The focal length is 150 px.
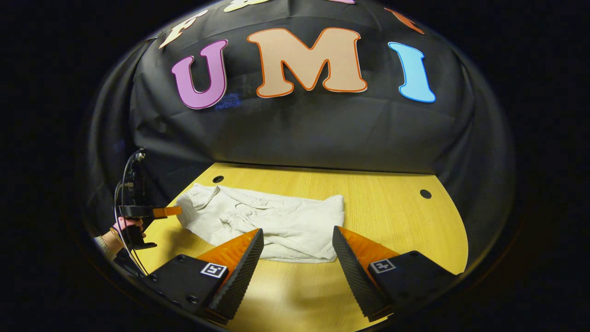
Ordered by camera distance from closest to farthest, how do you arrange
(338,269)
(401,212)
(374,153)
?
(338,269) → (401,212) → (374,153)

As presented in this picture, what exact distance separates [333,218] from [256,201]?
0.27 m

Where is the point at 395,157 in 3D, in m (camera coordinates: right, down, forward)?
(0.409, -0.054, 0.501)

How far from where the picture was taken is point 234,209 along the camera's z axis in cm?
47.2

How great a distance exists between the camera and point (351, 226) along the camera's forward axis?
1.251ft

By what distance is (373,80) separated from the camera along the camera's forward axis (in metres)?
0.36

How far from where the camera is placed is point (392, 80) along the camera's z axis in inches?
12.99

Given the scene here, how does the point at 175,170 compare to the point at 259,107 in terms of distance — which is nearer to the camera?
the point at 259,107

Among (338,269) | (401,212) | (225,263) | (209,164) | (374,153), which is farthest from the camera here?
(209,164)

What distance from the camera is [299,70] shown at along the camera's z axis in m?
0.37

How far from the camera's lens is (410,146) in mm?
445

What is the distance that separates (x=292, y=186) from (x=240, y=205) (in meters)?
0.22

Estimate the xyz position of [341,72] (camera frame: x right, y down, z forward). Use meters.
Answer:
(0.151, -0.361, 0.364)

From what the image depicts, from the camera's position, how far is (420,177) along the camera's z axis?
0.49 m

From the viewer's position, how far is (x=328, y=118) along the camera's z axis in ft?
1.58

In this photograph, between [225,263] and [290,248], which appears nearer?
[225,263]

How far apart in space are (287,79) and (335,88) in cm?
16.2

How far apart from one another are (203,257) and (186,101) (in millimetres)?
703

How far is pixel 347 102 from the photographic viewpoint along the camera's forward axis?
1.413 ft

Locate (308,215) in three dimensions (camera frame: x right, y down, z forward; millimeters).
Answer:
(35, 141, 384)

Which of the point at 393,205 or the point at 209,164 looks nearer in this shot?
the point at 393,205

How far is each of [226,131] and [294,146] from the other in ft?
1.04

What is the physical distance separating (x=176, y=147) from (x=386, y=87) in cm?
106.8
